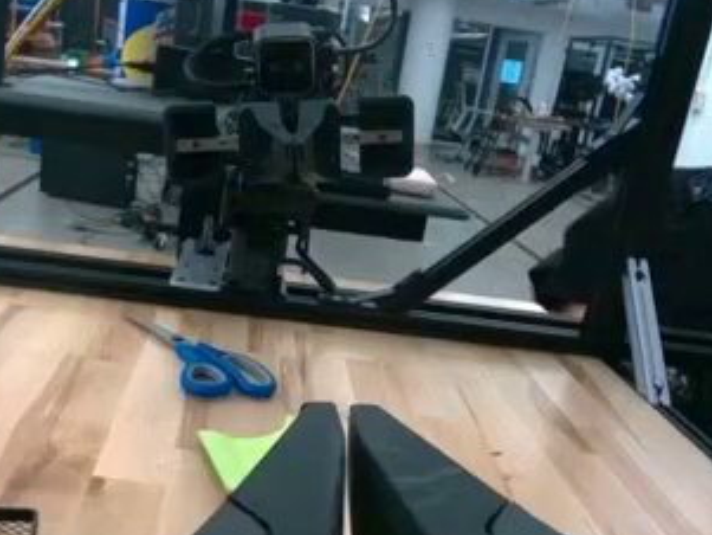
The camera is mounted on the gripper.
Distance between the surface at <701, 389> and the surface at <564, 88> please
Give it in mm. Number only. 3579
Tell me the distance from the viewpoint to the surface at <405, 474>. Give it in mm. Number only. 81
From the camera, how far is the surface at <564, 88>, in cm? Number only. 411
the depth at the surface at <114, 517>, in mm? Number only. 338
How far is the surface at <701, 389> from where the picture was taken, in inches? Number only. 30
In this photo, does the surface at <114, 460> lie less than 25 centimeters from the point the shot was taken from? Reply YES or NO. NO
